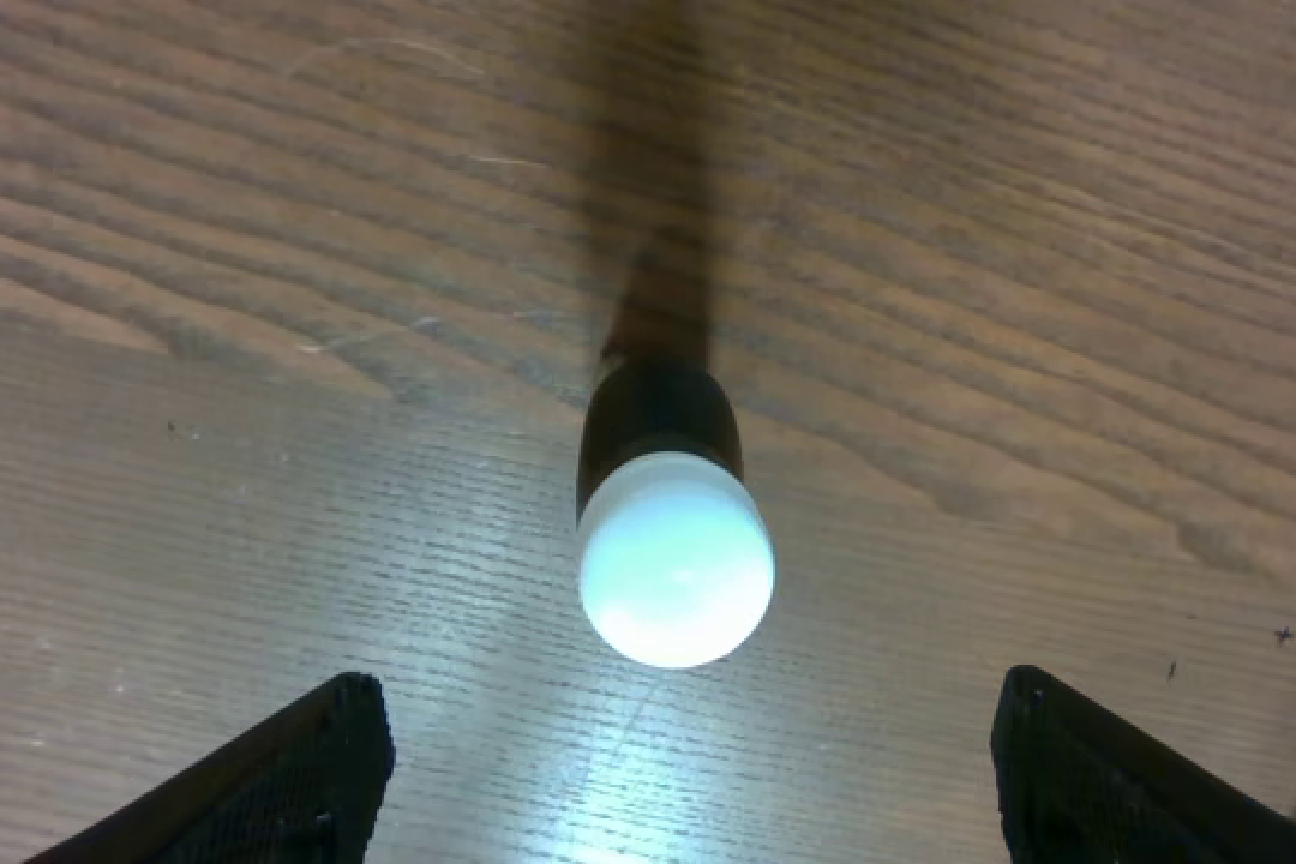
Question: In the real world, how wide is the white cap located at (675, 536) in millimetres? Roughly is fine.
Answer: 28 mm

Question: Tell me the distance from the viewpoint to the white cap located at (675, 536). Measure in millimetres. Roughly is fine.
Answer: 113 mm

